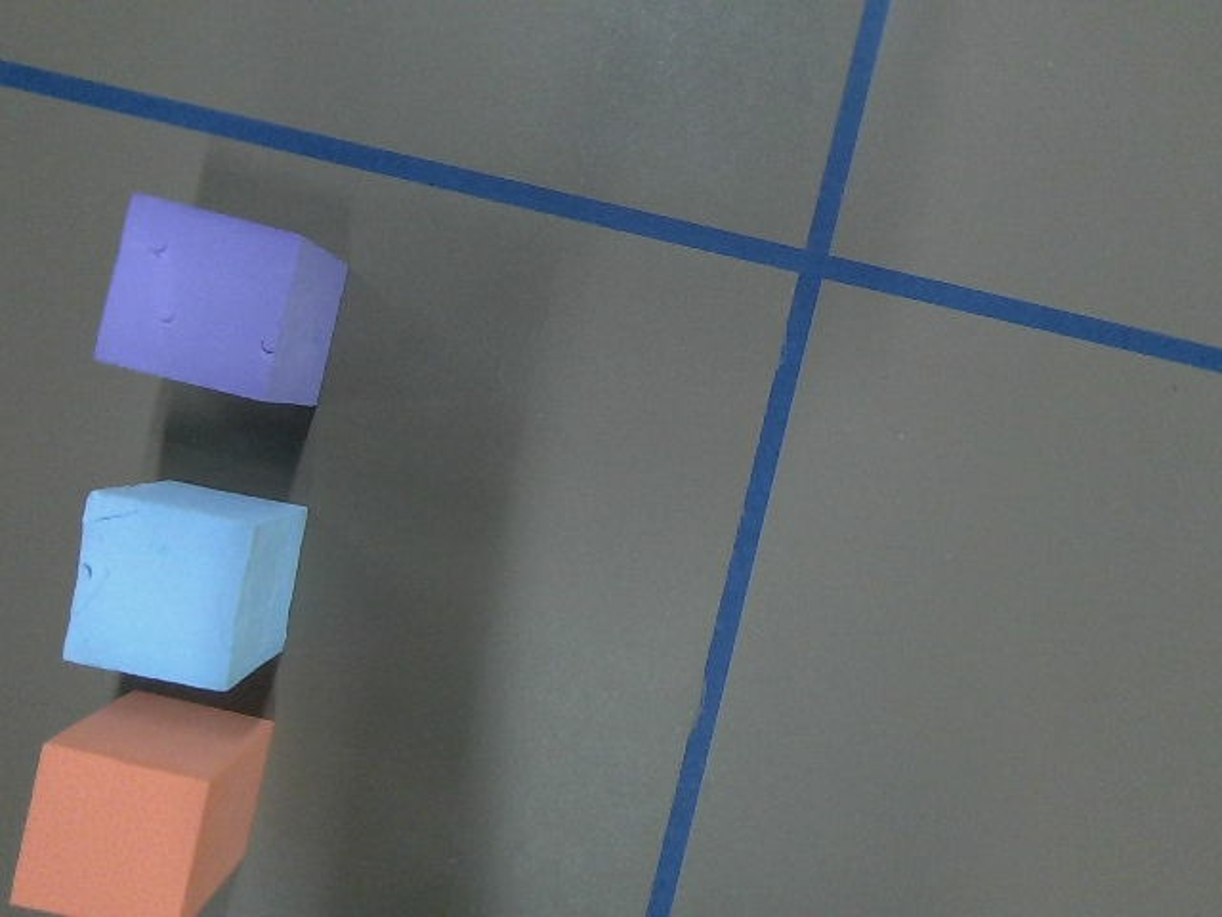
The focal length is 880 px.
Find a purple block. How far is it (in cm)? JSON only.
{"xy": [222, 304], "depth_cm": 30.7}
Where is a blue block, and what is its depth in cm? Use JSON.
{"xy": [188, 568], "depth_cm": 31.2}
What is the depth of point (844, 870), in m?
0.384
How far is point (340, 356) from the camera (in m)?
0.370
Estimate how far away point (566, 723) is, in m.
0.379
